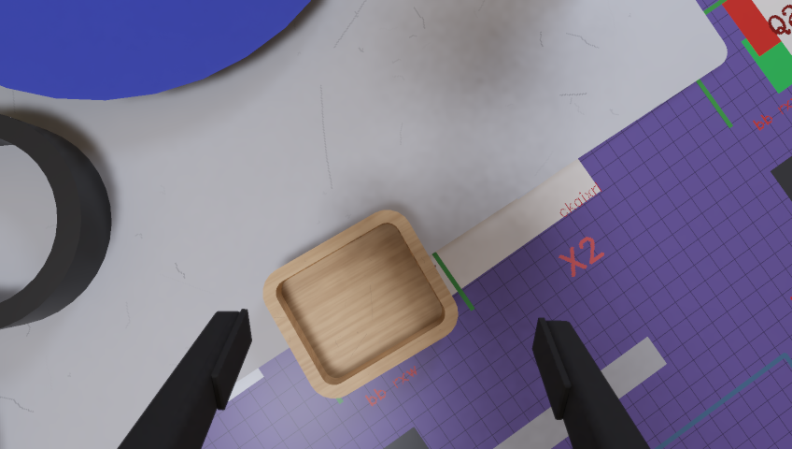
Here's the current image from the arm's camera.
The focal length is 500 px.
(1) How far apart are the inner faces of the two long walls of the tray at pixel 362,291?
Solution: Around 5.2 cm.
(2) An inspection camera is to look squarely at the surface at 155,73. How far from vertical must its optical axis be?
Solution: Around 15 degrees.
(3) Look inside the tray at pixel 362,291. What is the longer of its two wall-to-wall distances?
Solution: Around 6.2 cm.
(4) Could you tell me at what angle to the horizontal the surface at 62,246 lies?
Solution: Around 0 degrees.
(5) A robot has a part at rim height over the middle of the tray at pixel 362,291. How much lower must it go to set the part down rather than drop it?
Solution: Around 1.2 cm.
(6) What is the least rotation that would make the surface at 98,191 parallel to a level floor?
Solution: Around 90 degrees.
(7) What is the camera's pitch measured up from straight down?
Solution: Around 3 degrees.
